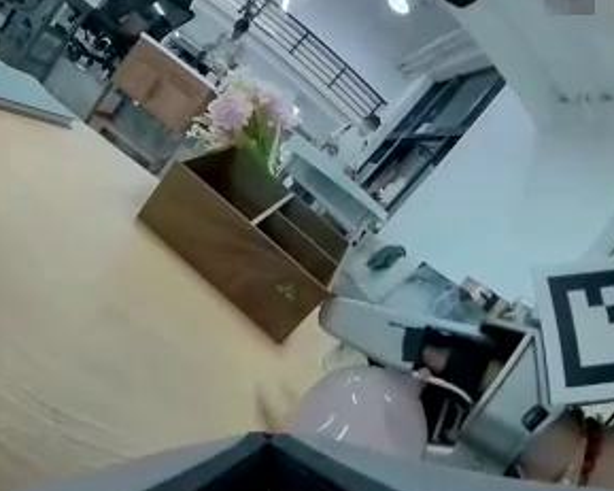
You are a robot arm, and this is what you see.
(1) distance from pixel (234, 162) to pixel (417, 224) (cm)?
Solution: 342.2 cm
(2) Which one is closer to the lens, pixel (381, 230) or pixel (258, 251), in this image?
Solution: pixel (258, 251)
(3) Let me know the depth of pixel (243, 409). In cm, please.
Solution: 18.3 cm
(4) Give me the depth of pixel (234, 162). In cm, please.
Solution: 37.7 cm
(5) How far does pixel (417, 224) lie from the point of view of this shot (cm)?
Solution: 353.5 cm
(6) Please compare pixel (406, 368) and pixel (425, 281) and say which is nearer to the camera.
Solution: pixel (406, 368)
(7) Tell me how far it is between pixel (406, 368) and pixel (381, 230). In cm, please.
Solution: 402.6 cm
